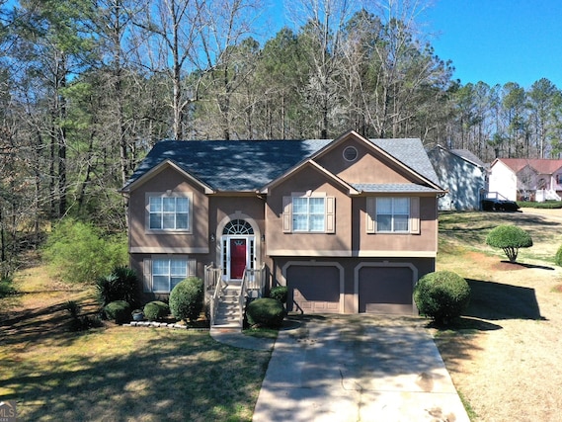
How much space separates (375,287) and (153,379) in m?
9.71

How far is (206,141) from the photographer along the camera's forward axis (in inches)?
818

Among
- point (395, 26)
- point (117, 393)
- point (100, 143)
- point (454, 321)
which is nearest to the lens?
point (117, 393)

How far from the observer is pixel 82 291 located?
69.9 feet

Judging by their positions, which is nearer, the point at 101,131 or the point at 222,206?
the point at 222,206

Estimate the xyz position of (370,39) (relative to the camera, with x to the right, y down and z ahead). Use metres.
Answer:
(7.95, -15.23, 35.36)

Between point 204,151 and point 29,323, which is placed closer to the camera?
point 29,323

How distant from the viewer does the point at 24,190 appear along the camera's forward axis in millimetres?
20749

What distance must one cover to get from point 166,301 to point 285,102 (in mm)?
25700

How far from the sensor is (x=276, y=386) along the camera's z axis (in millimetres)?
10696

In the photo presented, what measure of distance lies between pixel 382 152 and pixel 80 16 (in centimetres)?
2169

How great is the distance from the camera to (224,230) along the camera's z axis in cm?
1732

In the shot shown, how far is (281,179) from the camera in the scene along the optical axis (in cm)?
1641

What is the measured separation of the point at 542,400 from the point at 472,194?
38.4m

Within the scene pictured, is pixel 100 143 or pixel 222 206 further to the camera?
pixel 100 143

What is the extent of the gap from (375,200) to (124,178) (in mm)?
16379

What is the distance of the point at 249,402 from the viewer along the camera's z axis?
32.6 ft

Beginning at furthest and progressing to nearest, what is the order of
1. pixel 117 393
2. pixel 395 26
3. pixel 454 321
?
pixel 395 26
pixel 454 321
pixel 117 393

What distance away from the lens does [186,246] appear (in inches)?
672

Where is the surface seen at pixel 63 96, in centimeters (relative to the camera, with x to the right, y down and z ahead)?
(-1566, -825, 2804)

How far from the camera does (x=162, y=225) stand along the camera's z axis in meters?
17.2

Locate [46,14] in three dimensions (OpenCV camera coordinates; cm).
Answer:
(-837, -702, 1389)

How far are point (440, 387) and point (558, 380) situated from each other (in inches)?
125
